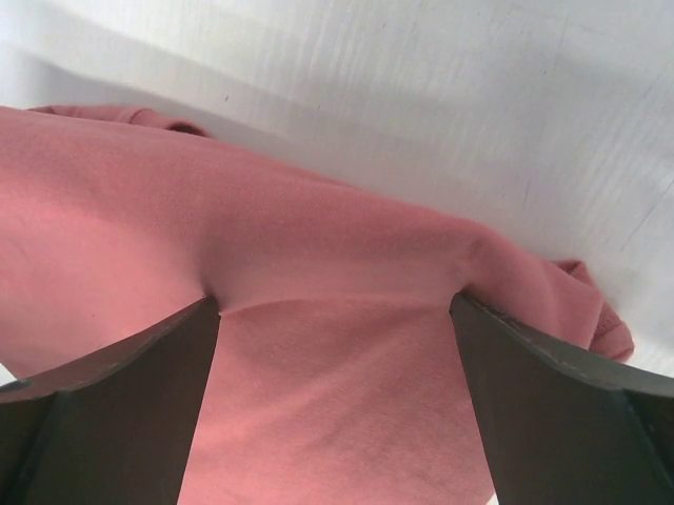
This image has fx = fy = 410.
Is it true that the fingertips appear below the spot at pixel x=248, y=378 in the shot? No.
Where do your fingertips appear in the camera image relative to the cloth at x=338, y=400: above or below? Above.
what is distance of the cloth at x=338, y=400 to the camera 16.4 cm.
